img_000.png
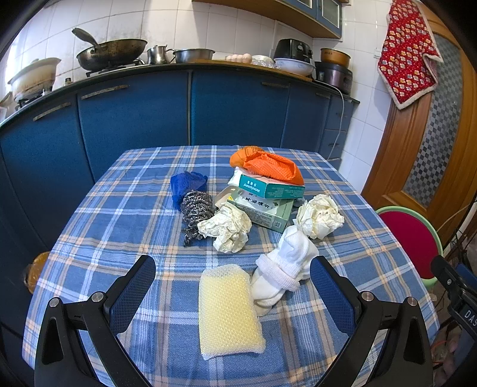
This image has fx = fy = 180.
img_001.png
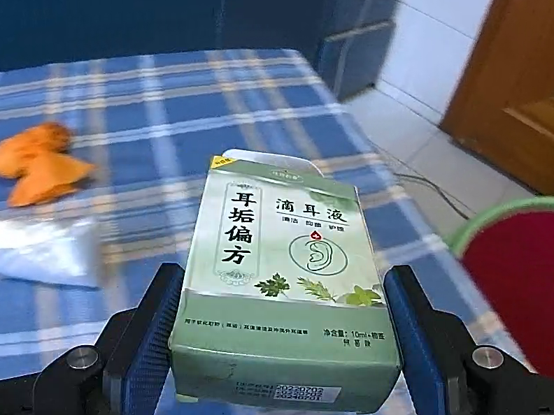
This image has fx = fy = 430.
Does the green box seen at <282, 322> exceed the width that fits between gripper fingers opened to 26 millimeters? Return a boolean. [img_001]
true
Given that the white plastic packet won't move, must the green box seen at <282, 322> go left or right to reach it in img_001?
left
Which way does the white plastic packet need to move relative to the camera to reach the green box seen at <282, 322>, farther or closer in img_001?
closer
